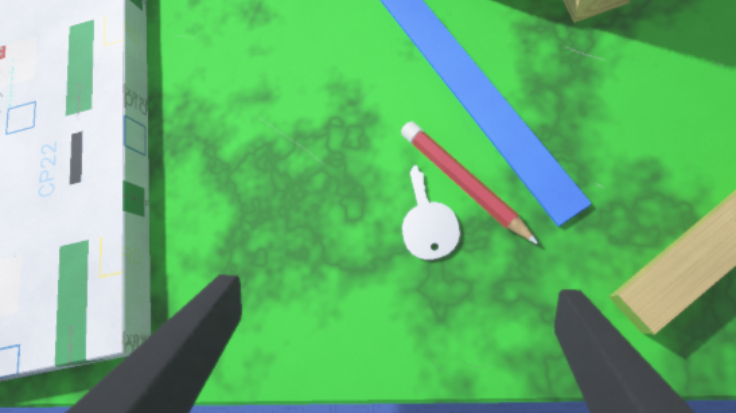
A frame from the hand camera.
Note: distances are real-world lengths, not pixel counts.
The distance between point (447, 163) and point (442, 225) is 0.030 m.
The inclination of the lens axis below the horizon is 70 degrees.
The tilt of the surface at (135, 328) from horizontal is 90 degrees.
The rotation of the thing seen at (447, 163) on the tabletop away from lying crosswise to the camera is 47 degrees.
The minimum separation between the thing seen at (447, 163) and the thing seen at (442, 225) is 0.006 m.
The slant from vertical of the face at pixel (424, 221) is 90 degrees.
